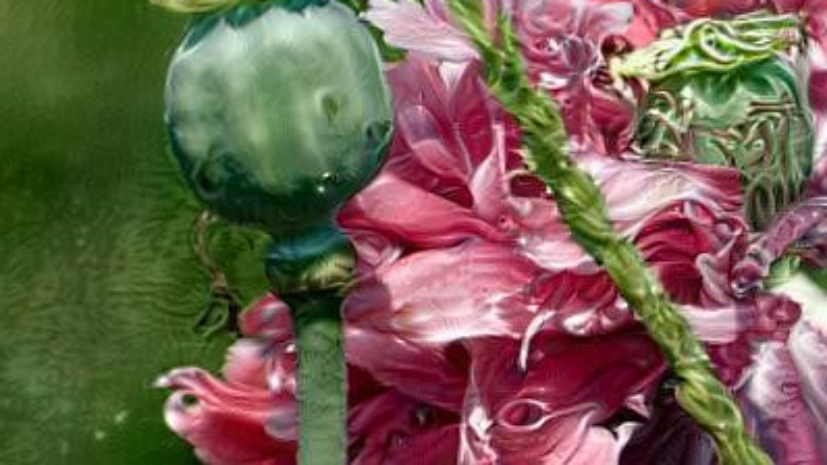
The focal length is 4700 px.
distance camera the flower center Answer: 0.634 m
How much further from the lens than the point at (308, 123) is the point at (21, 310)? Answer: 0.179 m
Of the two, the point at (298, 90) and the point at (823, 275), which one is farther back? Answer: The point at (823, 275)
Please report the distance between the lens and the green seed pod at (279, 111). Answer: 0.543 m
